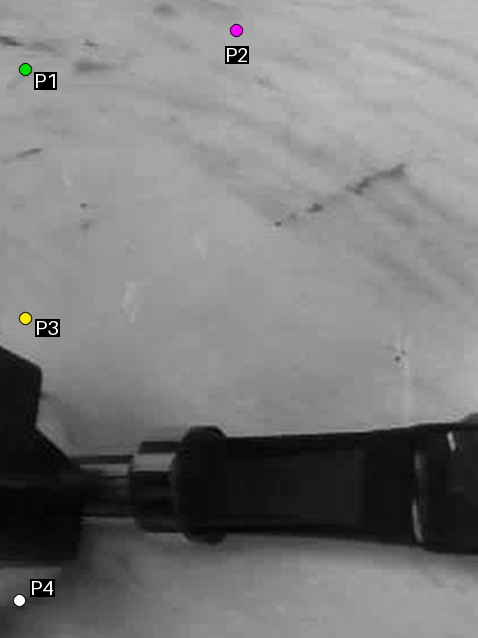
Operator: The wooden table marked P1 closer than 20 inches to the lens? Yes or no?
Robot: Yes
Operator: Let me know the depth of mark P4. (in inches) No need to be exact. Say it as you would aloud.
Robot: Thirteen inches
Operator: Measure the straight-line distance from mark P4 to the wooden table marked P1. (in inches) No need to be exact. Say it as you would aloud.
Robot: Five inches
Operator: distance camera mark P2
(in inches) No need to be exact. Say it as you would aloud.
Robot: Thirteen inches
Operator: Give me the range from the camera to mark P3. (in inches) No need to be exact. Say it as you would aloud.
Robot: Fourteen inches
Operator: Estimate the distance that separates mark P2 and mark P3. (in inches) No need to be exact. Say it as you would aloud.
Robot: Three inches
